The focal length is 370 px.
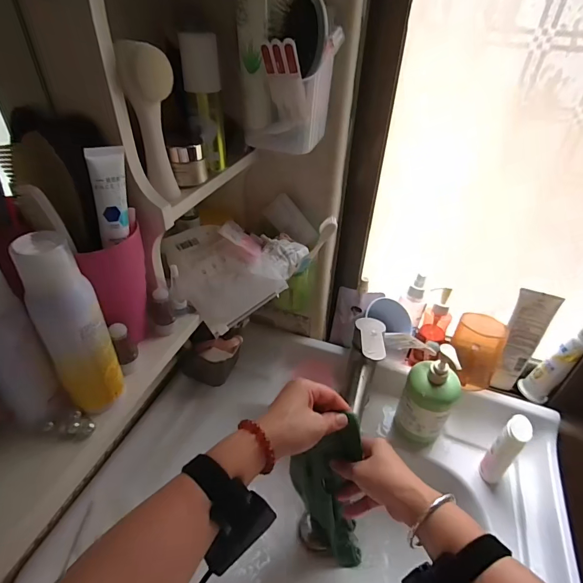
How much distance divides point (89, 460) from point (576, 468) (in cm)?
88.2

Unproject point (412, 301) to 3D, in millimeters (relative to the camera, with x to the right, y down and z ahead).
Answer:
(204, 17, 626)

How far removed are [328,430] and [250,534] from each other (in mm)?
122

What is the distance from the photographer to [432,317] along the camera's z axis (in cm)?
63.3

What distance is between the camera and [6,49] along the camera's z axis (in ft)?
0.952

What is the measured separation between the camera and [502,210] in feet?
1.787

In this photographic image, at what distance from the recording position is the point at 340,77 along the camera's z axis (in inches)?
17.05

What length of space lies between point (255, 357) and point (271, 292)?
262 millimetres

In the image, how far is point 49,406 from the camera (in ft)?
1.015

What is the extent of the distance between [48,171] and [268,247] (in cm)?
27.0

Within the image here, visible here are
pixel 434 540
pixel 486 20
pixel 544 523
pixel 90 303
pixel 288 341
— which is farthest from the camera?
pixel 288 341

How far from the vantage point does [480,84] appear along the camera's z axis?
462 millimetres

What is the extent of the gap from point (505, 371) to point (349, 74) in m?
0.524

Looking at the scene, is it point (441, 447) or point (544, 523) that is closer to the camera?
point (544, 523)

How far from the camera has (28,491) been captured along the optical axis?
0.408 metres

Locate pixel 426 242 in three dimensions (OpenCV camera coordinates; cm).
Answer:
(22.4, -8.2, 61.8)

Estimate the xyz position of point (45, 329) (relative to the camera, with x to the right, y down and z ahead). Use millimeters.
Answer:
(-179, 28, 270)

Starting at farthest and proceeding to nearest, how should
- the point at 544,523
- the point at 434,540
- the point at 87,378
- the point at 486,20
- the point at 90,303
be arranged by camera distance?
1. the point at 544,523
2. the point at 486,20
3. the point at 434,540
4. the point at 87,378
5. the point at 90,303

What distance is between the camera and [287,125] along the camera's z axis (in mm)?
398

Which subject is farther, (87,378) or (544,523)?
(544,523)

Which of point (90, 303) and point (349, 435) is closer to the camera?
point (90, 303)

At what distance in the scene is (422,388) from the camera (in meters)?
0.526

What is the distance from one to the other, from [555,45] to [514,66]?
4.0 centimetres
